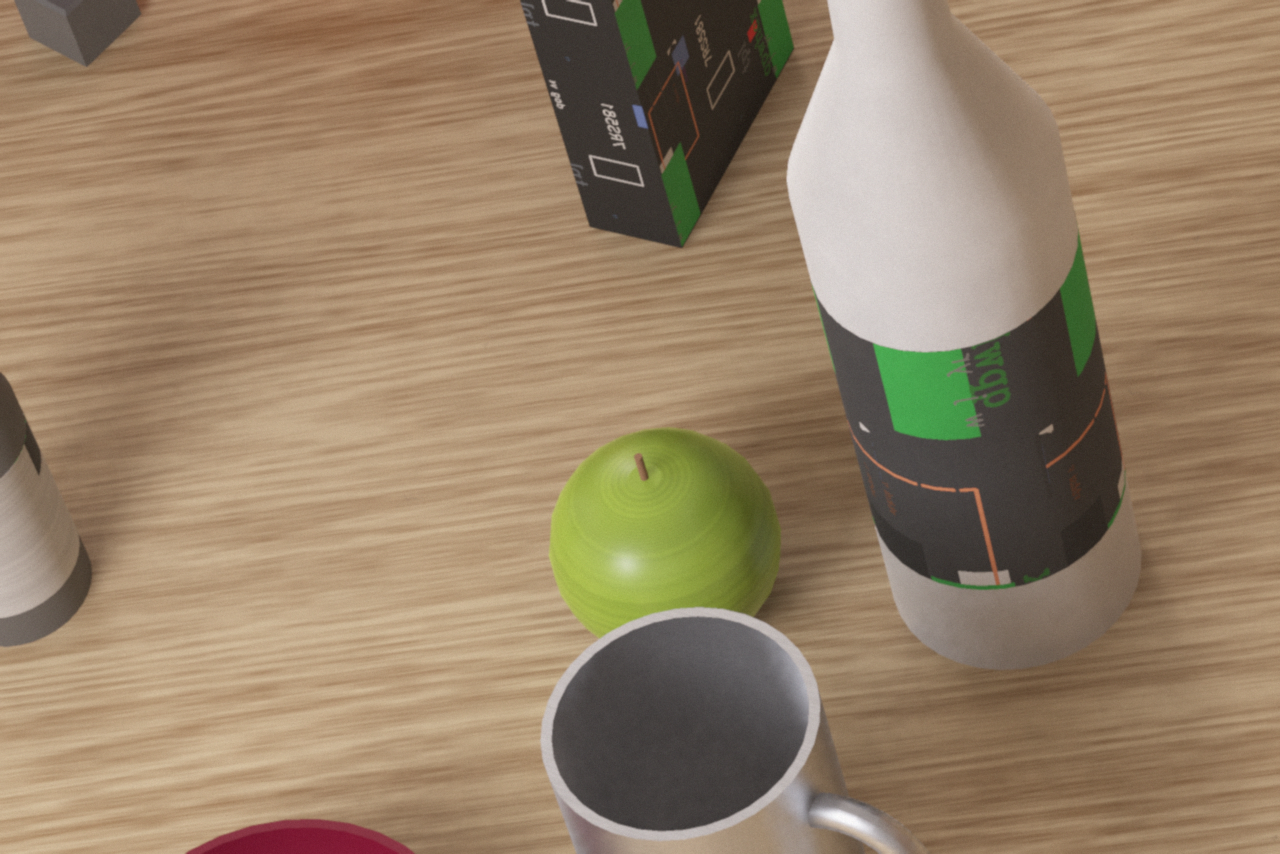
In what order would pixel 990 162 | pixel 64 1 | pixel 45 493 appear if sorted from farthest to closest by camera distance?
pixel 64 1
pixel 45 493
pixel 990 162

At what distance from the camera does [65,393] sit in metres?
1.667

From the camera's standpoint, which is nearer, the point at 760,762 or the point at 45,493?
the point at 760,762

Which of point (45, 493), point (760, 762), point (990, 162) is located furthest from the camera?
point (45, 493)

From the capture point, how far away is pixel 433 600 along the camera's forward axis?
5.197 feet

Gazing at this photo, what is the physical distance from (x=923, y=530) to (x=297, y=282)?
0.941 ft

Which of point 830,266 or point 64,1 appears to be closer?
point 830,266

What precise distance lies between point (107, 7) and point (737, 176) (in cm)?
23.7

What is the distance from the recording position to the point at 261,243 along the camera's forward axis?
169.2cm

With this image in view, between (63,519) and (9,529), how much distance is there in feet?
0.094

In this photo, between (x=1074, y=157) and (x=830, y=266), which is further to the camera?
(x=1074, y=157)

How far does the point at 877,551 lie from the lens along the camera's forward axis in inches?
61.51

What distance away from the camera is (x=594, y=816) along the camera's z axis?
54.28 inches

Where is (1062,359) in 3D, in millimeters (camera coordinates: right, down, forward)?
(118, -19, 1434)

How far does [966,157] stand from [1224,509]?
0.219 metres

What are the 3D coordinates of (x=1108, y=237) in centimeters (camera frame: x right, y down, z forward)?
(14.8, -6.0, 162.3)

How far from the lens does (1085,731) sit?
1.506 meters

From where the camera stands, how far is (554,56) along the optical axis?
1601mm

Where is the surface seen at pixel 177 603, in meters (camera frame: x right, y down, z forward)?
(-0.144, 0.055, 1.603)

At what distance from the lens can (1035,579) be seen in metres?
1.493

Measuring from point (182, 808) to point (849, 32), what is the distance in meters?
0.356

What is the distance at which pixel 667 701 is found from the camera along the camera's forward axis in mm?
1443
